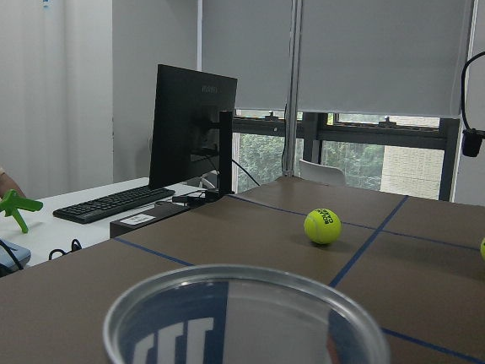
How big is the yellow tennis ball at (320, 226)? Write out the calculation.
Physical span ≈ 7.0 cm
Endpoints: (304, 226), (341, 226)
Span in pixels = 341 − 304 = 37 px
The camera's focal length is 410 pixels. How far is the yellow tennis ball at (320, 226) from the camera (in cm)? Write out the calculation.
Depth = focal length × physical span / span in pixels = 410 × 7.0 / 37 = 77.6 cm
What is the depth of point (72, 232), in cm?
110.0
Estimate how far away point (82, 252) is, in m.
0.722
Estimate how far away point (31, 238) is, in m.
1.032
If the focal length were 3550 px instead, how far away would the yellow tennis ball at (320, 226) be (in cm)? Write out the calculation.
Depth = focal length × physical span / span in pixels = 3550 × 7.0 / 37 = 671.6 cm
